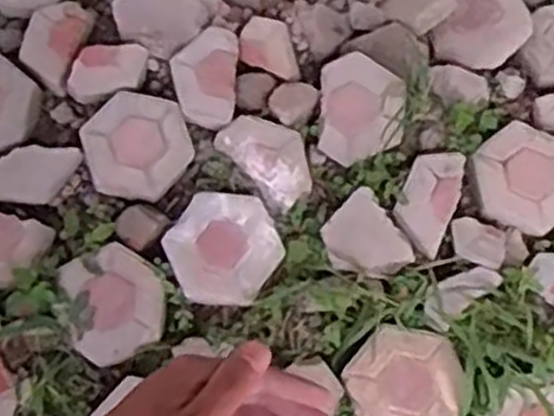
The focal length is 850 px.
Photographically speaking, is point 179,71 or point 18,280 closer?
point 18,280

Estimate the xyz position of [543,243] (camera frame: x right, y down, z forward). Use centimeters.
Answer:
(48.1, 6.3, 156.2)

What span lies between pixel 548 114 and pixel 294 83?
48.1cm

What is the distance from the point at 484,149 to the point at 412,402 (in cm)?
48.6

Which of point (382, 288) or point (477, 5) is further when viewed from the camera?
point (477, 5)

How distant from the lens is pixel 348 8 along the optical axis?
5.540 ft

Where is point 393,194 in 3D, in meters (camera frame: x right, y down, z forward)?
(0.211, -0.024, 1.556)

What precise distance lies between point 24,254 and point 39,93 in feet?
1.063

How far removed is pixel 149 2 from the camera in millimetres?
1686

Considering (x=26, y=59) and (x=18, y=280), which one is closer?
(x=18, y=280)

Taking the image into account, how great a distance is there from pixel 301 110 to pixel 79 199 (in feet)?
1.460

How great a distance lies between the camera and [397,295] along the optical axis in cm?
149.1

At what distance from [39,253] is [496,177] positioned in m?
0.840

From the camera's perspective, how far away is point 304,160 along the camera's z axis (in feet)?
5.199

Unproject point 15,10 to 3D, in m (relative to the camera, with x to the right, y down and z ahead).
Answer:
(-0.521, -0.394, 1.669)

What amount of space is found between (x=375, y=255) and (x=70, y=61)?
2.247 feet

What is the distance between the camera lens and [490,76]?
1653 millimetres

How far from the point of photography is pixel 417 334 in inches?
57.82

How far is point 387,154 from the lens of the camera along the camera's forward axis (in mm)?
1582

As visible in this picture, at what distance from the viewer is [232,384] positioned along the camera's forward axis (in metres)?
0.478

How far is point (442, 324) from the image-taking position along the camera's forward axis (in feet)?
4.845
